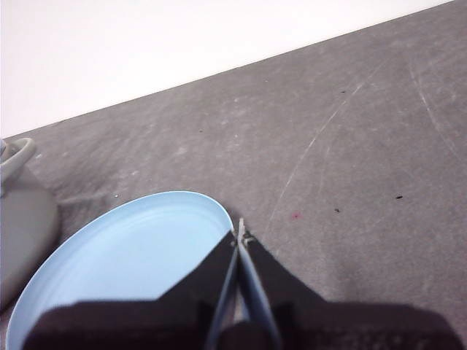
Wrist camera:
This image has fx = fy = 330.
Distance from the claw tips to the plate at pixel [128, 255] is estimated at 0.22 m.
